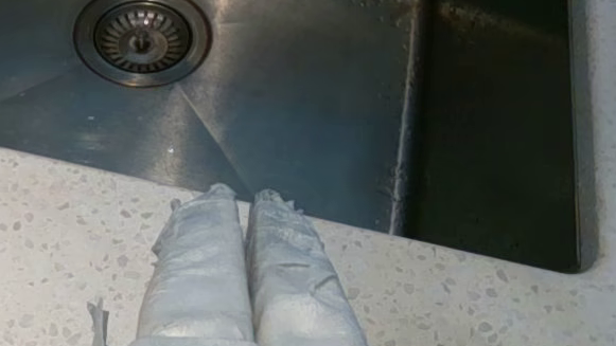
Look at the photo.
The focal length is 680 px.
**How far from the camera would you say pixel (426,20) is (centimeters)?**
The range from the camera to pixel (426,20) is 64.4 cm.

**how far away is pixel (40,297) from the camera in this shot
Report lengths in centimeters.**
From where the picture was taken, pixel (40,297) is about 22.0 cm away.

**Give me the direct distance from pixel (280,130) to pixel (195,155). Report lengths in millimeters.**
The real-world distance between pixel (280,130) and pixel (195,155) is approximately 72 mm.

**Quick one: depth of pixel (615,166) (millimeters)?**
From the lens, pixel (615,166) is about 305 mm away.

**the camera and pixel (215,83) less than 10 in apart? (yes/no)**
no

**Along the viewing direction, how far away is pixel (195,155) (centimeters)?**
From where the picture was taken, pixel (195,155) is about 53.4 cm away.

